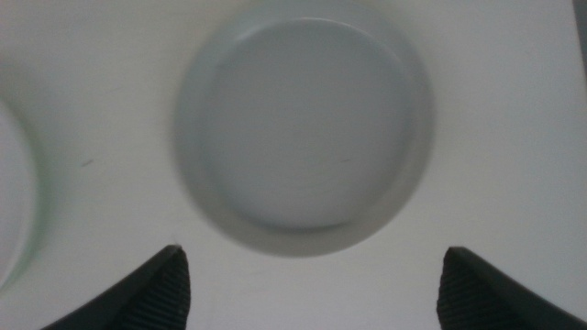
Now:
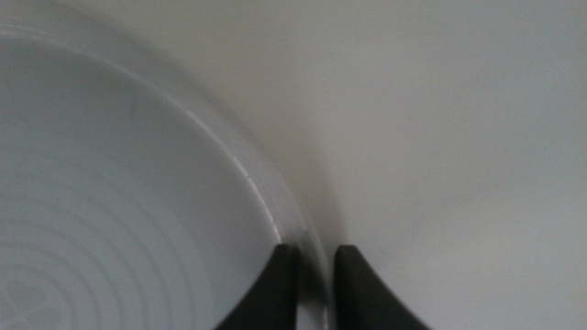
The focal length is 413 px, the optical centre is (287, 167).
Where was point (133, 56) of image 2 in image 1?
[350, 33]
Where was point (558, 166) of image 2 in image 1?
[511, 60]
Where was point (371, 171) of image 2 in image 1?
[439, 67]
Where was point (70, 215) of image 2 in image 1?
[325, 90]
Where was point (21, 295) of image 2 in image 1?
[303, 123]
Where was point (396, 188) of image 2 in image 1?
[450, 73]
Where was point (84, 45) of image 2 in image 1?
[333, 30]
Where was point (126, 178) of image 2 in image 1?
[347, 74]
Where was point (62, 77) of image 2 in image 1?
[325, 41]
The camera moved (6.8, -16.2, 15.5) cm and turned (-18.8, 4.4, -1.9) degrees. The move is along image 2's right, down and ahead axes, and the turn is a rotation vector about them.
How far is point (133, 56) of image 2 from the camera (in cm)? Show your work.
Same point in image 1: (350, 33)
Lens distortion: small
Without the rotation = (350, 33) rotated by (18.8, -4.4, 1.9) degrees = (334, -137)
Shift in x = 334 - 133 = 201 px
Pixels from centre = 334 - 287 = 47 px
Depth = (focal length * move right - pixels from centre * move ahead) / shift = (413 * 6.8 - 47 * 15.5) / 201 = (2808.4 - 728.5) / 201 = 2079.9 / 201 = 10.3 cm
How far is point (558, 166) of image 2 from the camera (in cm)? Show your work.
Same point in image 1: (511, 60)
Lens distortion: small
Without the rotation = (511, 60) rotated by (18.8, -4.4, 1.9) degrees = (507, -88)
Shift in y = -88 - 166 = -254 px
Pixels from centre = -88 - 167 = -255 px
Depth = (focal length * move down - pixels from centre * move ahead) / shift = (413 * (-16.2) - (-255) * 15.5) / (-254) = (-6690.6 - (-3952.5)) / (-254) = -2738.1 / (-254) = 10.8 cm
